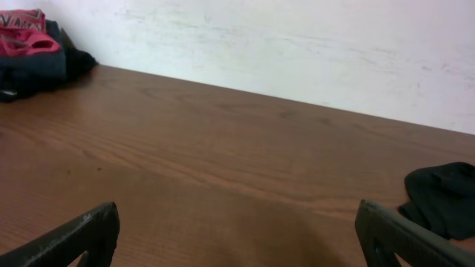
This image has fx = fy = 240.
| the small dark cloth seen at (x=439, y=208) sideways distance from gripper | Right by 0.28 m |
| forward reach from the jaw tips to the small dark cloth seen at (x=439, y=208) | 0.18 m |
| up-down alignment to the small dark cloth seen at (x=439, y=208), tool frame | Down by 0.16 m |
